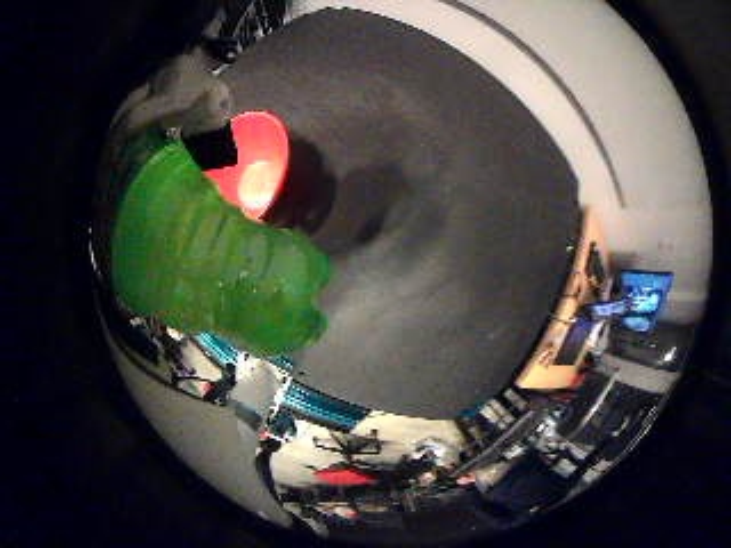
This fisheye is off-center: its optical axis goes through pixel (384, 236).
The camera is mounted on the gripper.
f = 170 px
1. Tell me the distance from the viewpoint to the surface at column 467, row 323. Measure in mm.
Around 299 millimetres.
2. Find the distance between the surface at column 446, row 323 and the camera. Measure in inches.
11.4 inches or so.
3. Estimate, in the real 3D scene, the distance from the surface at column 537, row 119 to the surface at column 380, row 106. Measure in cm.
Around 49.1 centimetres.
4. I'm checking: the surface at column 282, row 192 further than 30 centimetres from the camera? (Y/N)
N.
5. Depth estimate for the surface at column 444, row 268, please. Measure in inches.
Roughly 11.7 inches from the viewpoint.
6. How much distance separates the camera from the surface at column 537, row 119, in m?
Approximately 0.390 metres.
